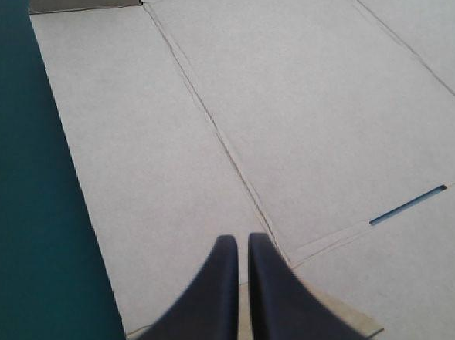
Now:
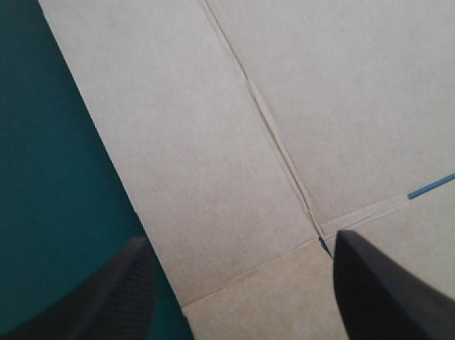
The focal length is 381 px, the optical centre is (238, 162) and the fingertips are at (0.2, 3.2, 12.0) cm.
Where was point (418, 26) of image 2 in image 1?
[357, 90]
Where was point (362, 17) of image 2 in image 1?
[311, 84]
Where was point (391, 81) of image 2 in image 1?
[340, 129]
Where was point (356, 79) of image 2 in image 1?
[311, 127]
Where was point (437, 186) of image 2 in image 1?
[396, 213]
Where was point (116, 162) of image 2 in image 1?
[83, 181]
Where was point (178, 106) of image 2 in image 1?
[151, 141]
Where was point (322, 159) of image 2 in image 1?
[284, 191]
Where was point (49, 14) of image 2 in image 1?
[49, 67]
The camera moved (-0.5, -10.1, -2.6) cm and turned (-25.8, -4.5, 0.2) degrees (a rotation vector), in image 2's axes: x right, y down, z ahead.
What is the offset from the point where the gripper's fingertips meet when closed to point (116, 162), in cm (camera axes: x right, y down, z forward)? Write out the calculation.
Match in image 1: (83, 181)
Lens distortion: small
With the camera's turn undone = (83, 181) rotated by (25.8, 4.5, -0.2) degrees = (106, 3)
Parallax in y = 3 - 162 = -159 px
Pixels from centre = 3 - 162 = -159 px
Depth = (focal length * move down - pixels from centre * move ahead) / parallax = (381 * (-10.1) - (-159) * (-2.6)) / (-159) = (-3848.1 - 413.4) / (-159) = -4261.5 / (-159) = 26.8 cm
Right of the camera = (x - centre x) * depth / focal length = (116 - 238) * 26.8 / 381 = -8.6 cm
Down from the camera = (y - centre y) * depth / focal length = (162 - 162) * 26.8 / 381 = 0.0 cm
Offset = (right, down, depth) - fingertips = (-8.6, 0.0, 26.8) - (0.2, 3.2, 12.0) = (-8.8, -3.2, 14.8) cm
Between the fingers? no
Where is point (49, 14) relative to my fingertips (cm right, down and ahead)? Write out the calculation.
Match in image 1: (49, 67)
Lens distortion: small
With the camera's turn undone = (49, 67) rotated by (25.8, 4.5, -0.2) degrees = (42, -145)
Parallax in y = -145 - 14 = -159 px
Pixels from centre = -145 - 162 = -307 px
Depth = (focal length * move down - pixels from centre * move ahead) / parallax = (381 * (-10.1) - (-307) * (-2.6)) / (-159) = (-3848.1 - 798.2) / (-159) = -4646.3 / (-159) = 29.2 cm
Right of the camera ~ -14.3 cm
Down from the camera ~ -11.2 cm
Offset = (right, down, depth) - fingertips = (-14.3, -11.2, 29.2) - (0.2, 3.2, 12.0) = (-14.5, -14.4, 17.2) cm
Between the fingers? no
